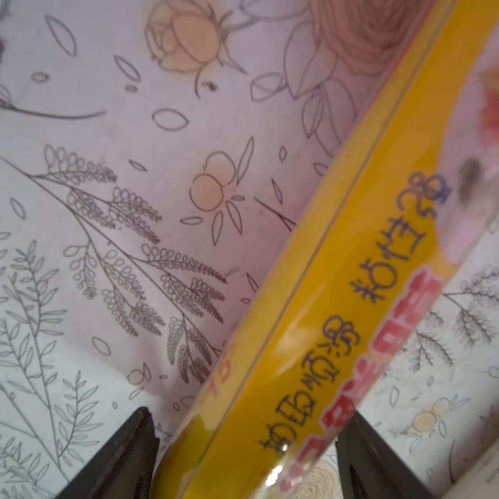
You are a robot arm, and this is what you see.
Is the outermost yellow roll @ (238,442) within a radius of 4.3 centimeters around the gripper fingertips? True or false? True
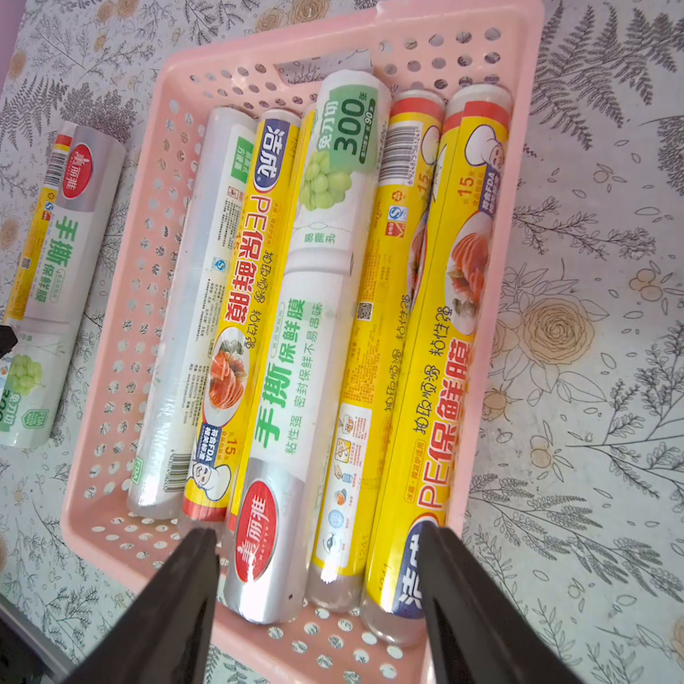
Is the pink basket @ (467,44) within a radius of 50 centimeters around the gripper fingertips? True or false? True
